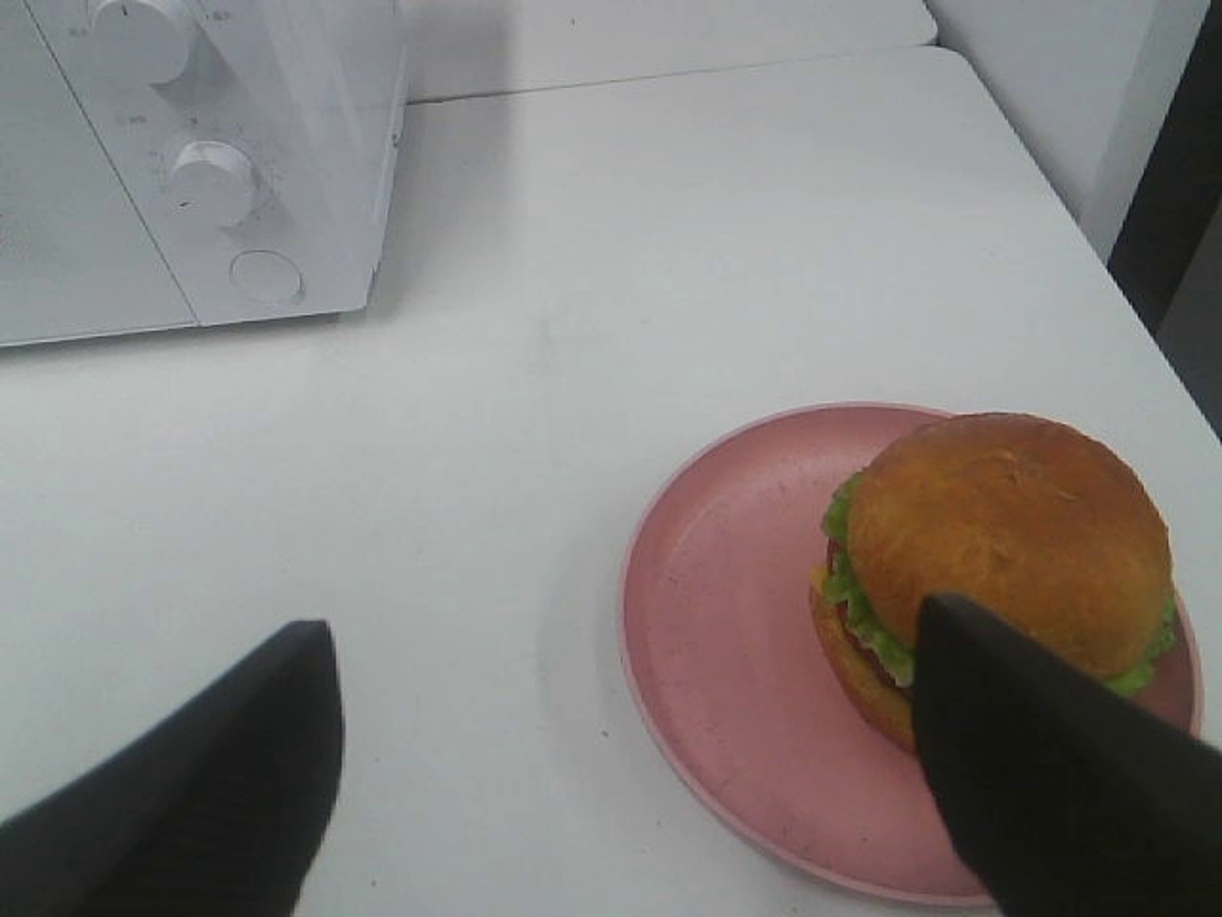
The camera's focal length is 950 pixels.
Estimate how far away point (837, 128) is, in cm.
64.3
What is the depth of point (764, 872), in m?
0.331
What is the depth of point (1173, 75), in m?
0.532
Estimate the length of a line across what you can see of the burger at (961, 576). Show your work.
Real size ≈ 12.7 cm
Edges: (813, 614), (1165, 525)
Size in pixels = √((1165 − 813)² + (614 − 525)²) = 363 px
